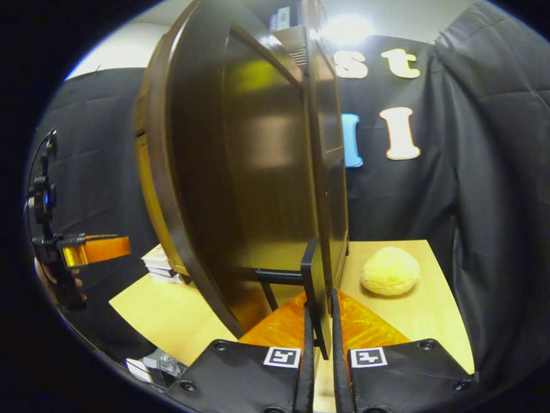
Q1. How far is pixel (x=427, y=236) from me, looking through this camera? Round it.
A1. 77 centimetres

Q2. How far is pixel (x=403, y=182) from me, looking through this camera? Round it.
A2. 78 centimetres

Q3. How far is pixel (x=457, y=170) from me, looking through this camera? Round it.
A3. 58 centimetres

Q4. How far is pixel (x=384, y=68) from me, looking through this camera? Round it.
A4. 66 centimetres

